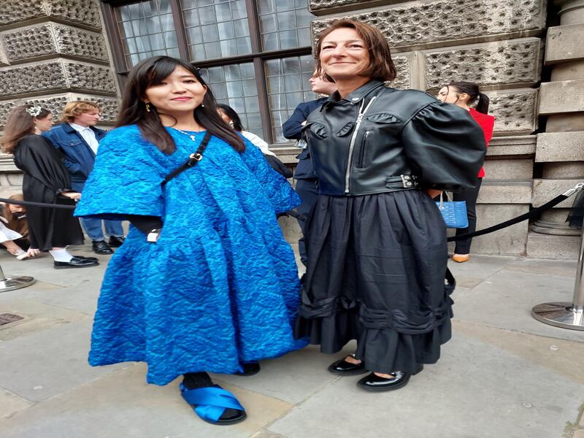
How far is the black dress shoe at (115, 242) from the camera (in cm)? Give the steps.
Edge pixels: (108, 240), (124, 240)
Actual size across the view ≈ 21.5 cm
Size in pixels = 124 - 108 = 16 px
Focal length ≈ 400 px
Depth = focal length × actual size / size in pixels = 400 × 21.5 / 16 = 537.5 cm
